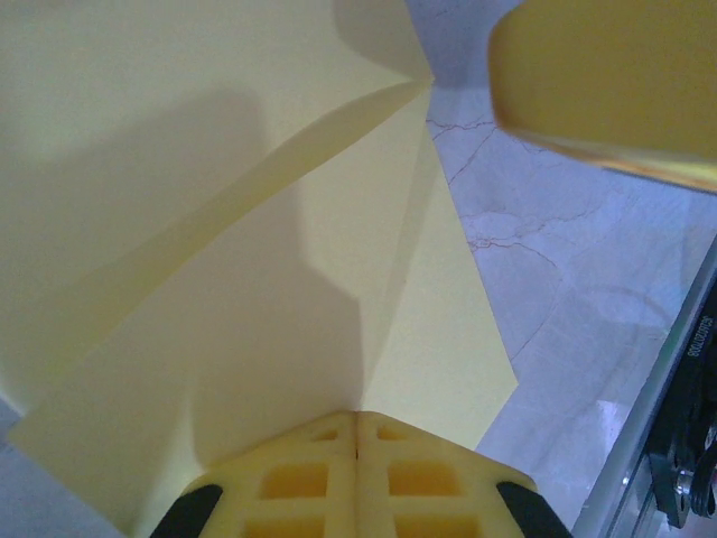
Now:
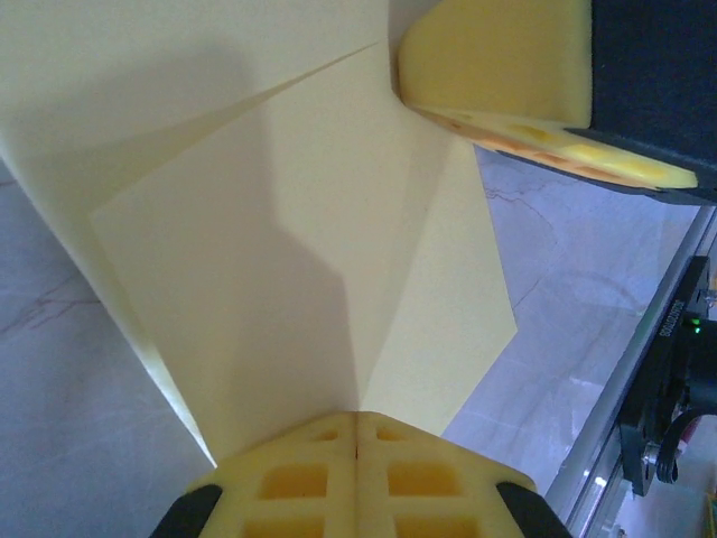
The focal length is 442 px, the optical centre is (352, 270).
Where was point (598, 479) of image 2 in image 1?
[630, 508]
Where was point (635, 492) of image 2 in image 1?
[671, 524]
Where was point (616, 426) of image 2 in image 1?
[645, 455]
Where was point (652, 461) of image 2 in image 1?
[686, 491]
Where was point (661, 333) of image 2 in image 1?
[689, 353]
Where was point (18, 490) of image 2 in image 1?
out of view
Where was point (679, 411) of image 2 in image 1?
[712, 438]
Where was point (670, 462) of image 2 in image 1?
[704, 495]
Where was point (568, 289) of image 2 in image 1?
[578, 324]
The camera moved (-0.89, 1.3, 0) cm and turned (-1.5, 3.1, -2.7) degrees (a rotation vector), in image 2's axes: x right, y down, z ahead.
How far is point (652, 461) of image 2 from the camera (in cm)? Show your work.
Same point in image 1: (686, 491)
Lens distortion: small
With the camera's turn undone = (686, 491) rotated by (1.5, -3.1, 2.7) degrees = (636, 483)
Disparity in y = 483 - 461 = 22 px
Pixels from centre = 483 - 270 = 213 px
Depth = (focal length * move down - pixels from centre * move ahead) / disparity = (442 * 1.3 - 213 * 0) / 22 = (574.6 - 0) / 22 = 574.6 / 22 = 26.1 cm
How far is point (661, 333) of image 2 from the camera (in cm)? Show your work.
Same point in image 1: (689, 353)
Lens distortion: small
With the camera's turn undone = (689, 353) rotated by (1.5, -3.1, 2.7) degrees = (647, 353)
Disparity in y = 353 - 333 = 20 px
Pixels from centre = 353 - 270 = 83 px
Depth = (focal length * move down - pixels from centre * move ahead) / disparity = (442 * 1.3 - 83 * 0) / 20 = (574.6 - 0) / 20 = 574.6 / 20 = 28.7 cm
